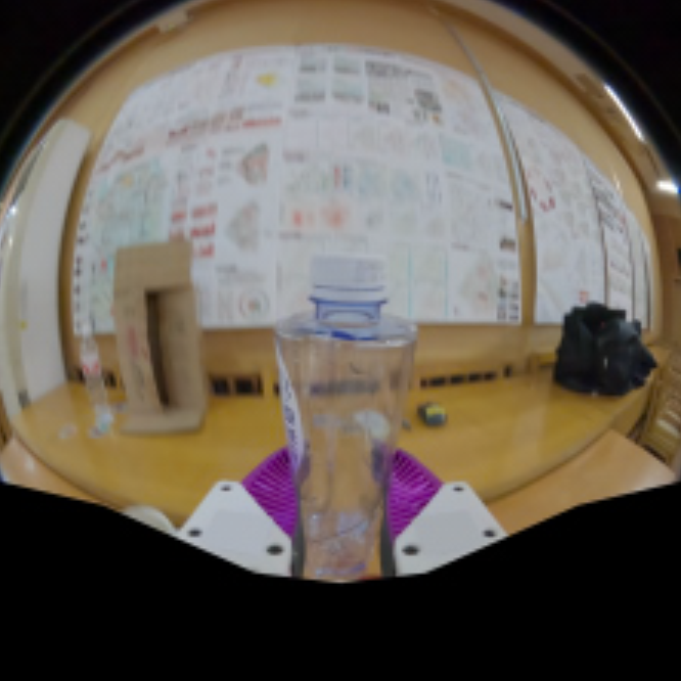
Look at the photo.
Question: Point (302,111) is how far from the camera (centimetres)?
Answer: Roughly 60.3 cm.

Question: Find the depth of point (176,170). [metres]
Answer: It's roughly 0.584 m from the lens.

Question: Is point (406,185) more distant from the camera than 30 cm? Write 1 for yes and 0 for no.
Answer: 1

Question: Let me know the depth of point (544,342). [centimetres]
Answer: It's roughly 86.0 cm from the lens.

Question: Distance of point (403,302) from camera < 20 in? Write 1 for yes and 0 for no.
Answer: 0

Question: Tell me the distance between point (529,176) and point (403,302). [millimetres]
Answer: Straight line: 832 mm.

